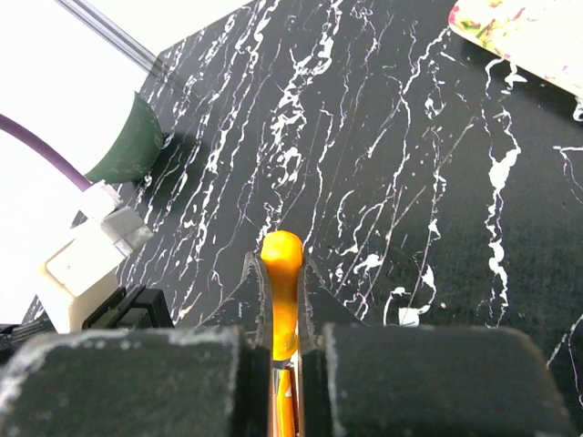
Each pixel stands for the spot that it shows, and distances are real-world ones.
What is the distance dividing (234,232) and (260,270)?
24.0cm

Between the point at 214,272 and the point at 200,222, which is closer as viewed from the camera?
the point at 214,272

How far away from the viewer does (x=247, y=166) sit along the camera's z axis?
1.277ft

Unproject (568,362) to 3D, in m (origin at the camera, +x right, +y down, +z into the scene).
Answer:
(0.126, 0.065, 0.163)

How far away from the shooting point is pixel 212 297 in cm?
33.5

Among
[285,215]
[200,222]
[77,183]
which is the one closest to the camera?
[77,183]

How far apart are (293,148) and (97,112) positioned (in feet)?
1.90

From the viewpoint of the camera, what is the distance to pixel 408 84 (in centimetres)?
29.4

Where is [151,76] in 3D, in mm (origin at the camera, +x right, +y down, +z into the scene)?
(-305, -311, 753)

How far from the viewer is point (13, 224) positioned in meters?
0.63

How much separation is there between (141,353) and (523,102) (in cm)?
26.7

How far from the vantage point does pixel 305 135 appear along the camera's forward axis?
350 millimetres

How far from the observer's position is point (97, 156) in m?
0.56

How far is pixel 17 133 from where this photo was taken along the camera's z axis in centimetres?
18.4

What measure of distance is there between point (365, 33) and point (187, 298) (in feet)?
1.06

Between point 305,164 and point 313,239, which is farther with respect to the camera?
point 305,164

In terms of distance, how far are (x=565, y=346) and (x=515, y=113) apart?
0.471ft

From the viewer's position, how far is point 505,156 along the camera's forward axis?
0.22 meters

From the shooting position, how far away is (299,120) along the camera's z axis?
1.202 ft

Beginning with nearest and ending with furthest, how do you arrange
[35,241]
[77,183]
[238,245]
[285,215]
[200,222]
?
[77,183], [285,215], [238,245], [200,222], [35,241]

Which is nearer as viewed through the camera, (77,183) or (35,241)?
(77,183)

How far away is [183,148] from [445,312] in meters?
0.42

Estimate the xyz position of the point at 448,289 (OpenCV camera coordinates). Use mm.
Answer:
(90, 40, 208)
